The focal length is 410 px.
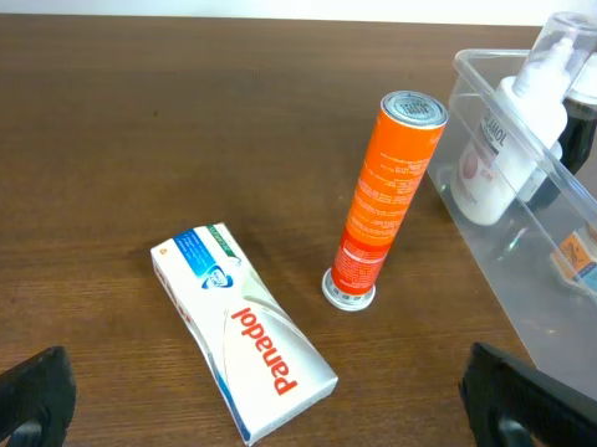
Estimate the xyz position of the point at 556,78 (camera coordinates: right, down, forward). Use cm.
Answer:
(15.3, -8.6, 24.9)

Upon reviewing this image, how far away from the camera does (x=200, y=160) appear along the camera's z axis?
0.342 metres

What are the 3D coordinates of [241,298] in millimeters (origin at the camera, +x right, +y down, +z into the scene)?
(-31, 41, 218)

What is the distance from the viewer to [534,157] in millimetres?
236

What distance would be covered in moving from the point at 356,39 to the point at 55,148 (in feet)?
1.314

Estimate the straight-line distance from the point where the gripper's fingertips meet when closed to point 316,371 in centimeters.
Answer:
11.3

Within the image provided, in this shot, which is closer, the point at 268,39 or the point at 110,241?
the point at 110,241

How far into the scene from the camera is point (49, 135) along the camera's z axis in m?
0.342

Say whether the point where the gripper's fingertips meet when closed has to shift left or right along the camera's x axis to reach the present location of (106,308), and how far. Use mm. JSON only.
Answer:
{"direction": "left", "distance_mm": 110}

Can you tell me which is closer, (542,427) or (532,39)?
(542,427)

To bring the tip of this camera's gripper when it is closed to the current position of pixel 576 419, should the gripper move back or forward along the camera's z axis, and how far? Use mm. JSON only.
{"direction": "back", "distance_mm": 30}

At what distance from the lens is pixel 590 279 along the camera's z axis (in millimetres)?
204

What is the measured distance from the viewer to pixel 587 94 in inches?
10.56

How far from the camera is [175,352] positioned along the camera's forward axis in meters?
0.227

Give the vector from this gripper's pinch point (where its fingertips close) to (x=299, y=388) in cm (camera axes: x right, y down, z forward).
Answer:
(0.7, 4.5, 9.9)

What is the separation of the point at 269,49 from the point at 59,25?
0.876ft

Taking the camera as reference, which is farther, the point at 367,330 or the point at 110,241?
the point at 110,241

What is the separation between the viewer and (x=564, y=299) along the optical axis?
0.221 meters

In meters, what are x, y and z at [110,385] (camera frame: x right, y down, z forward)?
(-0.101, 0.087, 0.209)

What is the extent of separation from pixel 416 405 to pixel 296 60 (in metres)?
0.401

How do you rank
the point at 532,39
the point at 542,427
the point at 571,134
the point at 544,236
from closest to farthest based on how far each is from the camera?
the point at 542,427 < the point at 544,236 < the point at 571,134 < the point at 532,39

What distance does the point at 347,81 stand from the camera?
0.463 m

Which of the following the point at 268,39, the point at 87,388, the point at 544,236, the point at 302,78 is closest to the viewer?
the point at 87,388

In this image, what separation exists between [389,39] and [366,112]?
0.198m

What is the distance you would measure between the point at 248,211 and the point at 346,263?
104 mm

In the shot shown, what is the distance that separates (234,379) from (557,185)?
0.193 meters

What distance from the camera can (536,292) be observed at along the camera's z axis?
0.241 meters
